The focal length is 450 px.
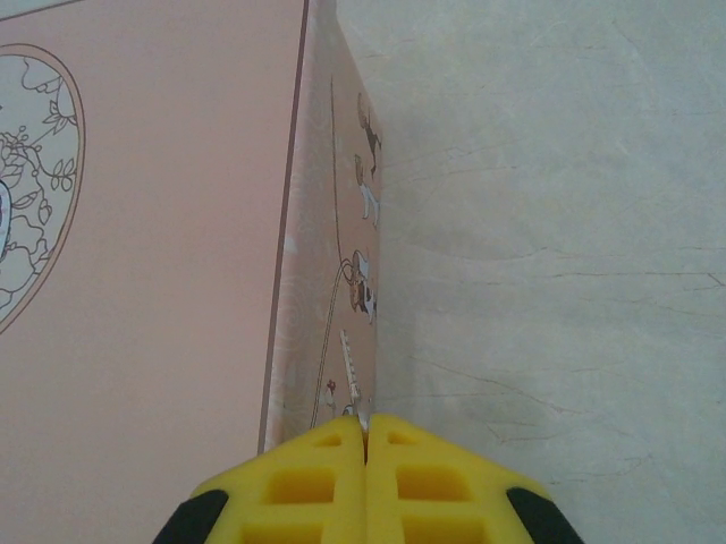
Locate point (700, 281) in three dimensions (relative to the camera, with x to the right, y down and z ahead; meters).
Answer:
(0.117, 0.003, 0.150)

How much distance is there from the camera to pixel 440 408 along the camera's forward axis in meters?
0.163

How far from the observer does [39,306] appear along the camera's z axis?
124 mm

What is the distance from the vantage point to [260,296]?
0.337 feet

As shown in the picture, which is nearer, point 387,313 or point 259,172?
point 259,172

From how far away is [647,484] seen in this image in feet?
0.457

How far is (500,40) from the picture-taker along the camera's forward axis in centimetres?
19.9

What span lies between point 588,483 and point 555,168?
115 mm

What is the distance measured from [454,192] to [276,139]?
0.308 ft

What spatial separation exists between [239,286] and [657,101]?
0.570ft

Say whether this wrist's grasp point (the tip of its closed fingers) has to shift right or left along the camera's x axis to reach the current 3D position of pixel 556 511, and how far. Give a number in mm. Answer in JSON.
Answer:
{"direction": "right", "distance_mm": 25}

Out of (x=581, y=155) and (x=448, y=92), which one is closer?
(x=581, y=155)

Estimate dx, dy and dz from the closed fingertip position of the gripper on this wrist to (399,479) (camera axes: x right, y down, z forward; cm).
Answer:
(0.5, -0.2, -2.3)

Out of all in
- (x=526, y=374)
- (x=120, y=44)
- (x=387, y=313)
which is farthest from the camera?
(x=387, y=313)

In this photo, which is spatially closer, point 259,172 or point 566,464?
point 259,172

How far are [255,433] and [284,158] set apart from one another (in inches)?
2.57

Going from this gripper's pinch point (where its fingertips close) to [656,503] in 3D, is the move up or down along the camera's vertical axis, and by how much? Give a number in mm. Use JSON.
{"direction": "down", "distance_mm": 37}

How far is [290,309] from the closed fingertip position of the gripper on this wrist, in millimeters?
33

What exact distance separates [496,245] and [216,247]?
0.110 metres

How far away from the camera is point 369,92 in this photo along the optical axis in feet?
0.691

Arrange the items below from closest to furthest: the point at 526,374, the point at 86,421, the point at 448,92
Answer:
the point at 86,421
the point at 526,374
the point at 448,92

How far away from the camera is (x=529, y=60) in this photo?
0.192 m

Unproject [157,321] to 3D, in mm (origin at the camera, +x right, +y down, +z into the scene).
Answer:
(-50, 12, 110)

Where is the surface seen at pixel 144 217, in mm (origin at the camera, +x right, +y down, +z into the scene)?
(-57, -15, 120)

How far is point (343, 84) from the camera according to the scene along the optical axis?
0.145 metres

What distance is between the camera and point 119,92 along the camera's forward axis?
13.2 centimetres
